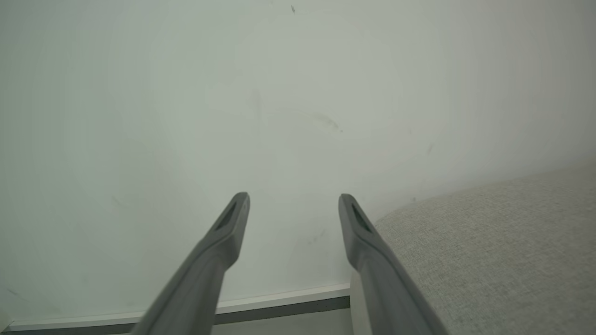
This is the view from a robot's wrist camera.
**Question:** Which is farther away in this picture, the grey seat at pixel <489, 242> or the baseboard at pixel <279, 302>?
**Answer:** My answer is the baseboard.

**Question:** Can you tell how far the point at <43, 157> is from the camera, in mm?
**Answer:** About 401 mm.

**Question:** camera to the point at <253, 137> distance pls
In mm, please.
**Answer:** Around 378 mm.

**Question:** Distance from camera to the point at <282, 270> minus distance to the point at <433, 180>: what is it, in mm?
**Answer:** 97 mm, approximately.

